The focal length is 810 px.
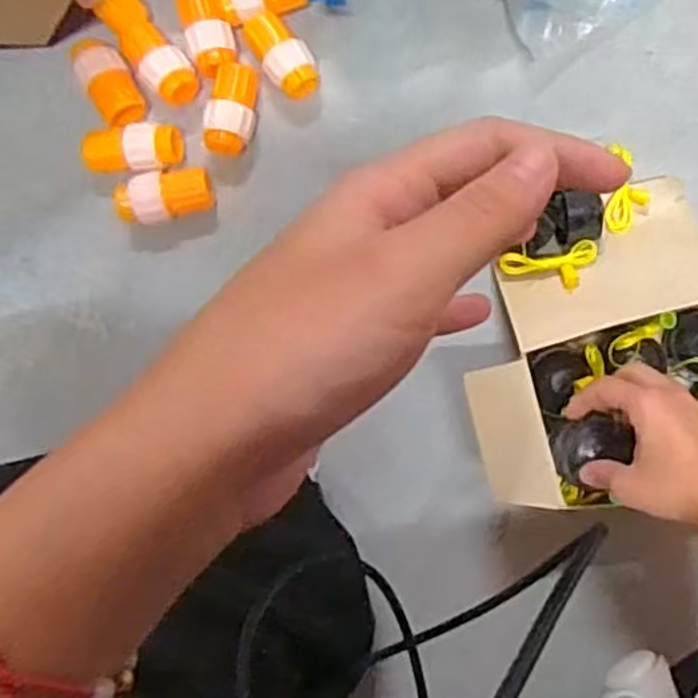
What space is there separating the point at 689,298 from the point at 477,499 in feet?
0.678

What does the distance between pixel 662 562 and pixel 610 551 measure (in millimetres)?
38

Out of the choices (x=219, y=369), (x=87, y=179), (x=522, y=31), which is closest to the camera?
(x=219, y=369)

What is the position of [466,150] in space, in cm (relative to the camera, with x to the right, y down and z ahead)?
(3.0, -5.0, 19.7)

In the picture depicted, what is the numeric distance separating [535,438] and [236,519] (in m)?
0.366

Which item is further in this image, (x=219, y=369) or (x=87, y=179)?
(x=87, y=179)

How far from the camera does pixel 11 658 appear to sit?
0.168 metres

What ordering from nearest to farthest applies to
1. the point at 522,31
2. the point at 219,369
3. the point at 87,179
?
the point at 219,369
the point at 522,31
the point at 87,179

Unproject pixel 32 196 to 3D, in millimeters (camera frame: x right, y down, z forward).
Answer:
(-229, -117, 652)

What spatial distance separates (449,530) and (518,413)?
0.376 feet

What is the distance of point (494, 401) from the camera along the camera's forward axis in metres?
0.510

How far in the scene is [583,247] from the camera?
55.0 cm

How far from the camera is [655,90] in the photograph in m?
0.583

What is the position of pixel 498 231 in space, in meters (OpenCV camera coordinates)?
(0.033, -0.025, 0.171)

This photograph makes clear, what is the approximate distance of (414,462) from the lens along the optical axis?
23.36 inches

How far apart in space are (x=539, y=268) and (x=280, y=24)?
0.270 metres

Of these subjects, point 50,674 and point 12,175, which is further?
point 12,175

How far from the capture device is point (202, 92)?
2.060 feet

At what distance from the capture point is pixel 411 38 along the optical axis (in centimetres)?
60.7

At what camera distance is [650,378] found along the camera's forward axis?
1.576 ft

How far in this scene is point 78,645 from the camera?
0.581 ft

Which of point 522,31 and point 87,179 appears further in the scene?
point 87,179

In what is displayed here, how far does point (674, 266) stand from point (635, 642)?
26.7cm
